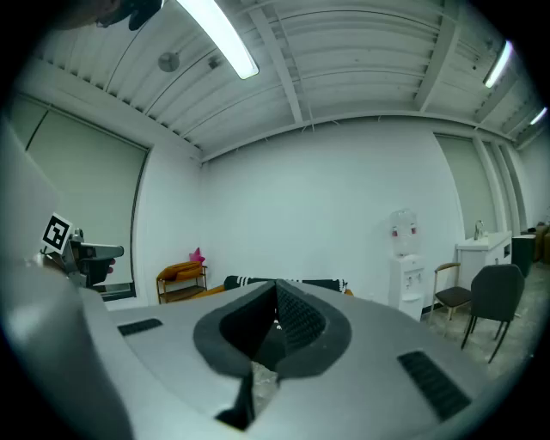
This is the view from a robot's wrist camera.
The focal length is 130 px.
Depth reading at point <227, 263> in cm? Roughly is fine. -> Point <227, 263> sits about 181 cm away.
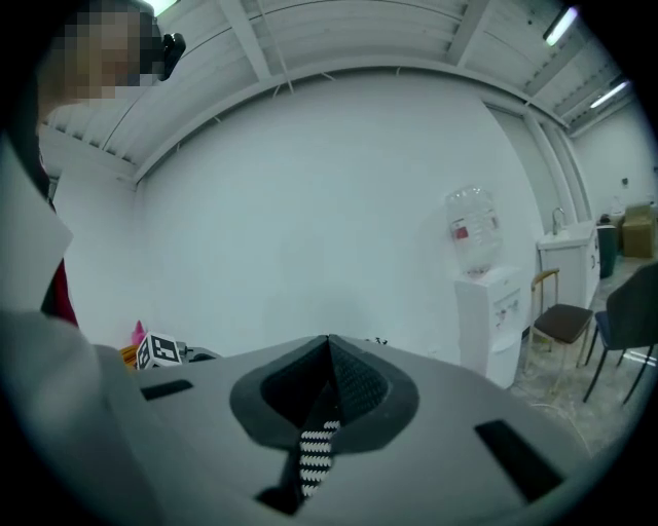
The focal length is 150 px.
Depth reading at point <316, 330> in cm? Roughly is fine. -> Point <316, 330> sits about 85 cm away.
